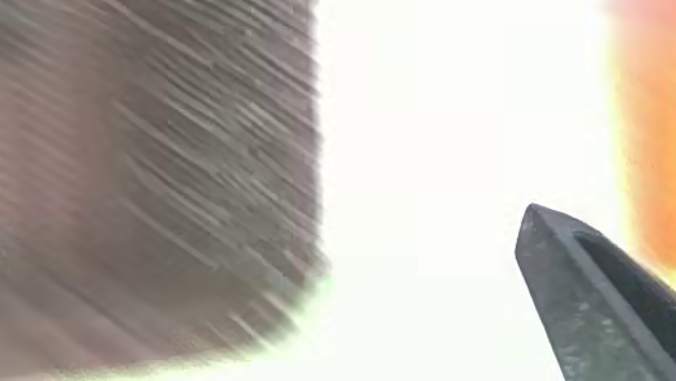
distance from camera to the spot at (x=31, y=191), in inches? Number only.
11
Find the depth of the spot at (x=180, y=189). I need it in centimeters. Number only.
29
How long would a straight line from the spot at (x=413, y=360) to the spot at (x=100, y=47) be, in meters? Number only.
0.20
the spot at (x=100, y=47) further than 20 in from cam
no
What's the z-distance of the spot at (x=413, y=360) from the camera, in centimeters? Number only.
39
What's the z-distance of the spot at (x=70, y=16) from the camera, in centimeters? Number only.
30
